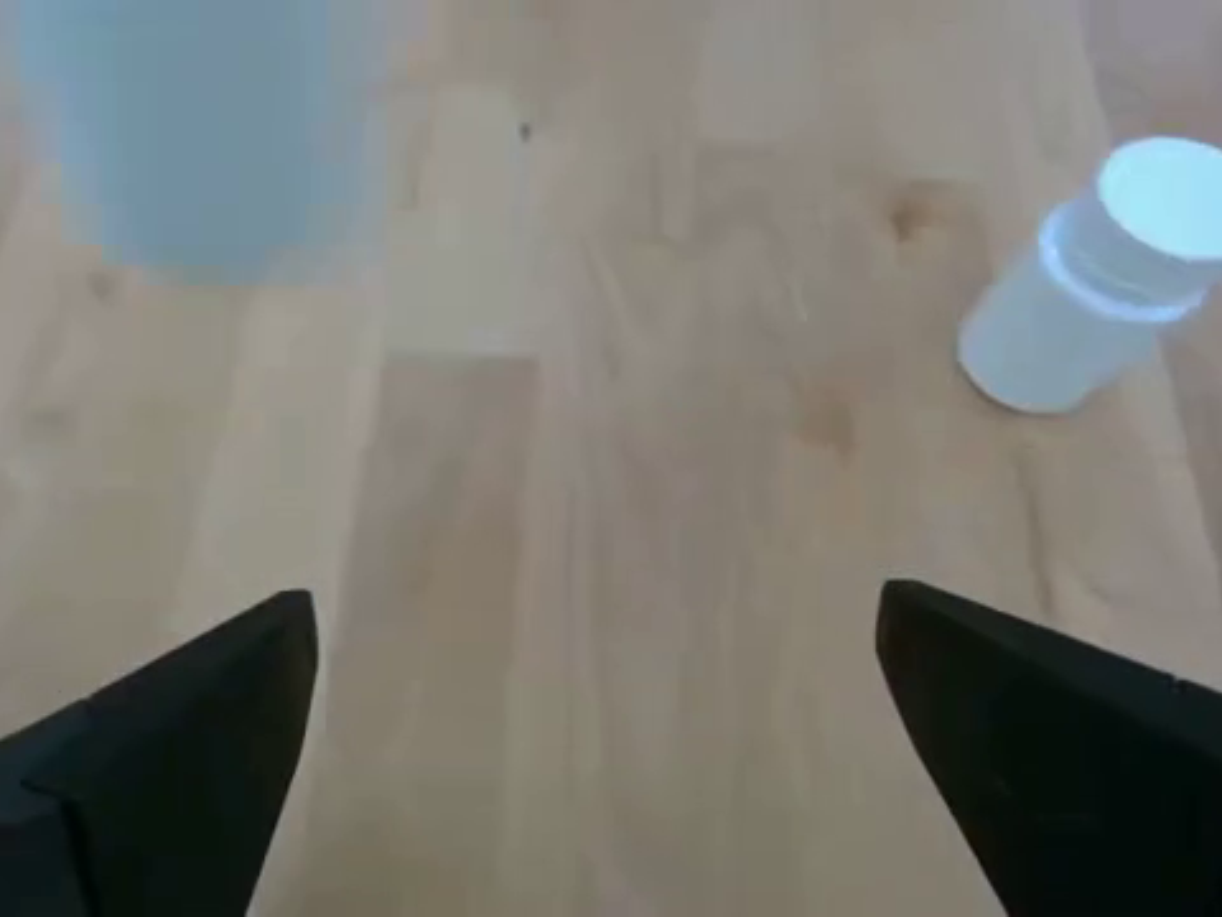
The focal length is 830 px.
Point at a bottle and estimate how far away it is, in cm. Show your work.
Pixel: (1134, 250)
Endpoints: (1050, 215), (1161, 326)
Apparent size = √((1161 − 1050)² + (326 − 215)²) = 157 px
True size ≈ 3.7 cm
Depth = focal length × true size / apparent size = 830 × 3.7 / 157 = 19.6 cm
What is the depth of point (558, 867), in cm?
19.7
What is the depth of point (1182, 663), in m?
0.210
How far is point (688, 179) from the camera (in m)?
0.280
